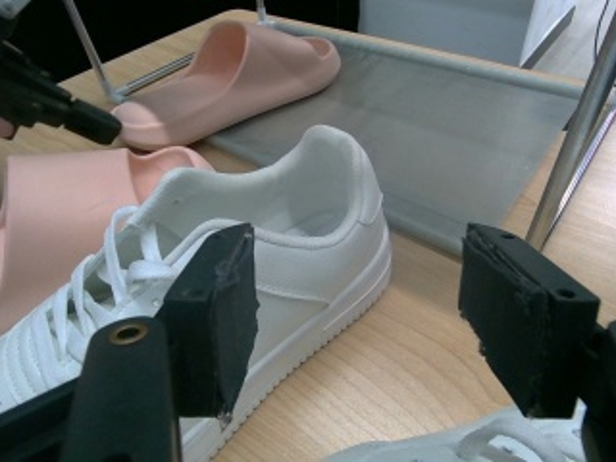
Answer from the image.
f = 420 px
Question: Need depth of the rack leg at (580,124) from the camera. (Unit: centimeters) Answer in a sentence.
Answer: The camera sees the rack leg at (580,124) at a depth of 17.8 cm.

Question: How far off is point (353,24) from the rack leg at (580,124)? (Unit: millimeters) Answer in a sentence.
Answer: The Euclidean distance from the rack leg at (580,124) to point (353,24) measures 1876 mm.

